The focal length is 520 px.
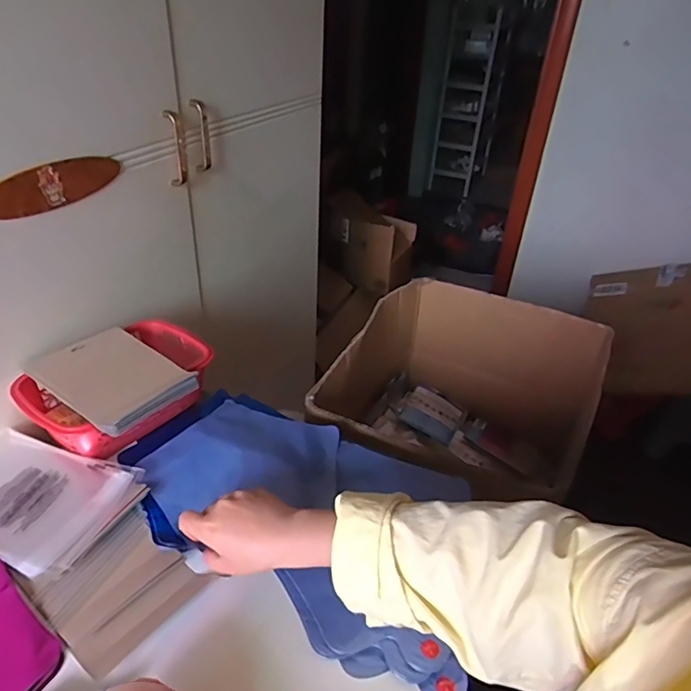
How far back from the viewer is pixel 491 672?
1.346ft

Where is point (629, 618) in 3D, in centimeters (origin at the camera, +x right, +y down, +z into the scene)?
(16.3, 15.7, 30.0)

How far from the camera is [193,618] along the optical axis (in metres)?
0.477

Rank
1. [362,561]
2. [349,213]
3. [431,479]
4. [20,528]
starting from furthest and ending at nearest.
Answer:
[349,213], [431,479], [20,528], [362,561]

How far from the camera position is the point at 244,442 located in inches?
25.79

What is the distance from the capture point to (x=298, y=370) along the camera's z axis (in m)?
1.691

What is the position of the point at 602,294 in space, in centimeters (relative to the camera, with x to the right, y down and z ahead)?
(110.0, -22.0, 223.7)

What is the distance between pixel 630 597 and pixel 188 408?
56.3cm

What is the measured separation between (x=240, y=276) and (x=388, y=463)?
3.438 feet

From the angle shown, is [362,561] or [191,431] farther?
[191,431]

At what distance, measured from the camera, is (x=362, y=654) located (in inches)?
18.17

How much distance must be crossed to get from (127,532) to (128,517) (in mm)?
19

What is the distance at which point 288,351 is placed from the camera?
1.665 meters

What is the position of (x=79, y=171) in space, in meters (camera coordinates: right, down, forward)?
(-0.317, -0.207, 0.619)

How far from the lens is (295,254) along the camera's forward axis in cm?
150.5

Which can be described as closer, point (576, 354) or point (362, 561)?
point (362, 561)

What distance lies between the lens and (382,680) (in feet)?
1.459

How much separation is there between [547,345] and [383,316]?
0.377 metres

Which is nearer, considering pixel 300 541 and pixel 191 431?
pixel 300 541

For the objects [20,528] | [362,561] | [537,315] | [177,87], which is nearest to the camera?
[362,561]

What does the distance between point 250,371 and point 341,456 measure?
1.065 m

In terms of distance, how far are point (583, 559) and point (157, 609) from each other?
37.2 centimetres

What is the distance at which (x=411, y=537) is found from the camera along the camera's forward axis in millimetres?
408
